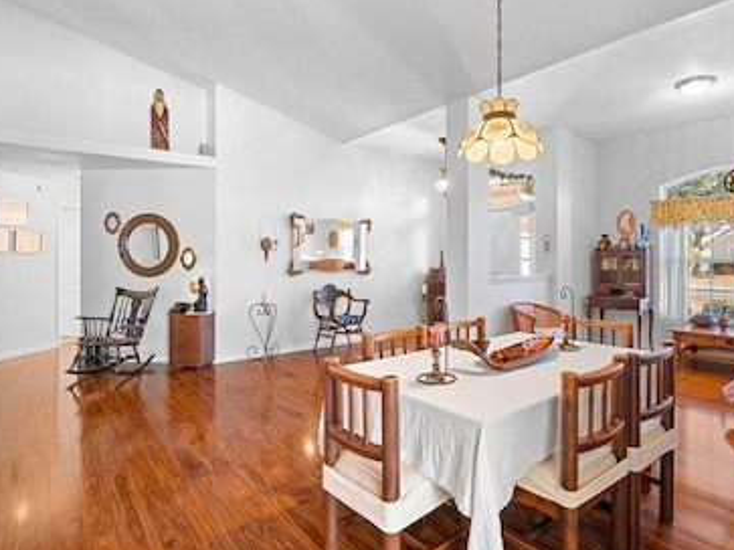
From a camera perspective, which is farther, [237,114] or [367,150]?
[367,150]

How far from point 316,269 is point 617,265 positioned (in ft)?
13.0

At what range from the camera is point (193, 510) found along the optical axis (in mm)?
2583

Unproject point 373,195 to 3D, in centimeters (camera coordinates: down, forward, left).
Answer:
(-121, 721, -17)

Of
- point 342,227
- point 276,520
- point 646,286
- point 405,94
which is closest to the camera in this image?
point 276,520

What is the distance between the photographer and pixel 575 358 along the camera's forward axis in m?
2.30

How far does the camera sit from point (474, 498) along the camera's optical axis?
1.55 meters

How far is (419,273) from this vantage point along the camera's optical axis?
7738 millimetres

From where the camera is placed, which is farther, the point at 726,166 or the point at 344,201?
the point at 344,201

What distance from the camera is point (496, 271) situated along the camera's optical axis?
7183 millimetres

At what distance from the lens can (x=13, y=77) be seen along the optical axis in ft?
16.8

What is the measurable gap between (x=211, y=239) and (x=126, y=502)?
3.48 meters

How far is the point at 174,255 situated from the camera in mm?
5891

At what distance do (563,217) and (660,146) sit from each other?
1495mm

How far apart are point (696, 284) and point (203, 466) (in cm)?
556

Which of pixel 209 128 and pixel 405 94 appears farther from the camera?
pixel 209 128

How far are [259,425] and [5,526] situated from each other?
59.0 inches

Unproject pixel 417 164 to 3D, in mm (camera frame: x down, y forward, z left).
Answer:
(-1811, 7702, -898)

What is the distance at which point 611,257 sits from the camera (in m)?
5.77

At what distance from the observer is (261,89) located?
5660 mm

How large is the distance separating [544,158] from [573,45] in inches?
106

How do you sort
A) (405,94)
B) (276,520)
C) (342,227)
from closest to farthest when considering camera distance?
(276,520)
(405,94)
(342,227)

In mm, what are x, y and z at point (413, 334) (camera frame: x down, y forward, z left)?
(349, 2867, -309)
